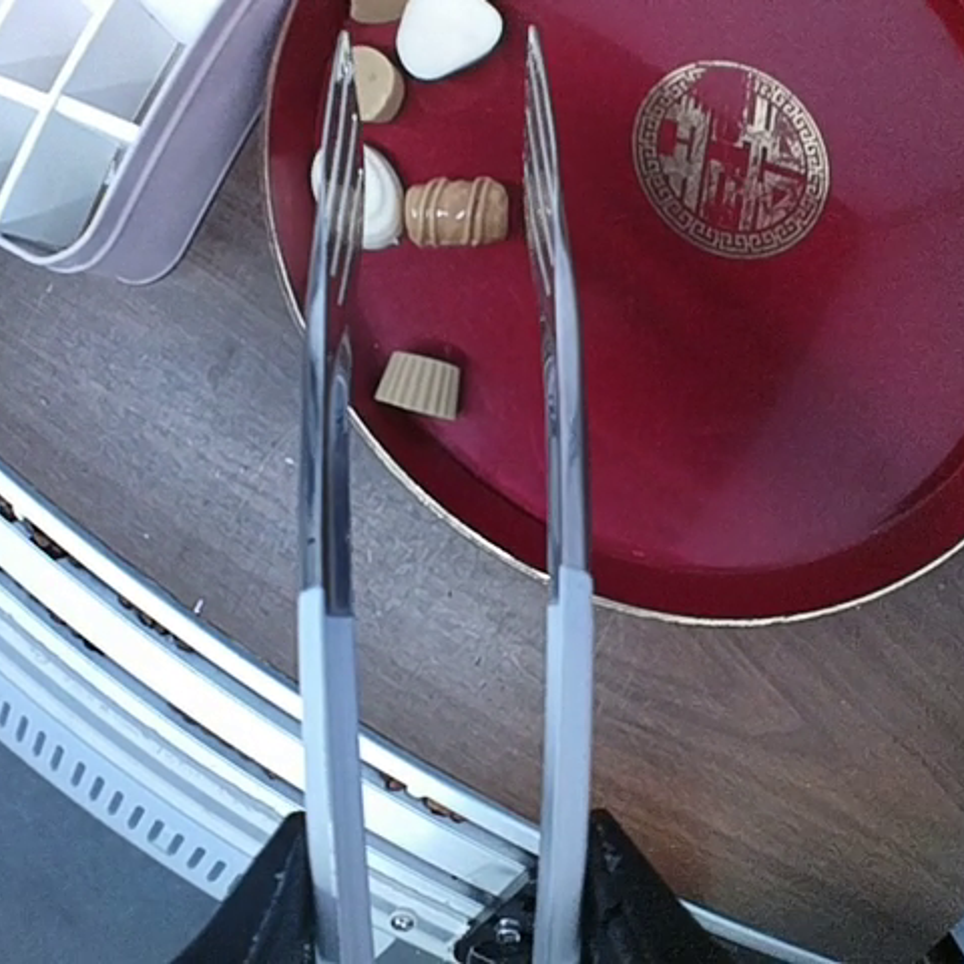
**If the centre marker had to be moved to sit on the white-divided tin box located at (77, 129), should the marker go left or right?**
left

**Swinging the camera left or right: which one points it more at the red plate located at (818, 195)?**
right

